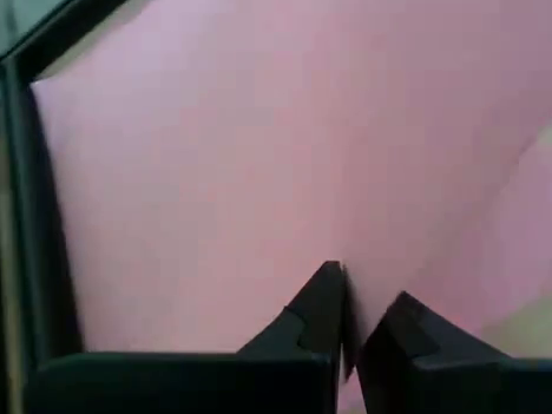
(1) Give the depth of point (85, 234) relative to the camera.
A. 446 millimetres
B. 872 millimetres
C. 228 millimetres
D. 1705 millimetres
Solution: C
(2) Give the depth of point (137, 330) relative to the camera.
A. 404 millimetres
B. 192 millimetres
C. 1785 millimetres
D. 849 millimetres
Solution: B
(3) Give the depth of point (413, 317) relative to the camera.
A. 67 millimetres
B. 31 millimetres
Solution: A
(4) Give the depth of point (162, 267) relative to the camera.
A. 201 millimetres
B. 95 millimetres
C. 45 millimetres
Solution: A
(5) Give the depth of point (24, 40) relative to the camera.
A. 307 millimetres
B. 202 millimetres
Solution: A
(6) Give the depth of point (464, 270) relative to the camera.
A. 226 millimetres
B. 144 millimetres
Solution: B
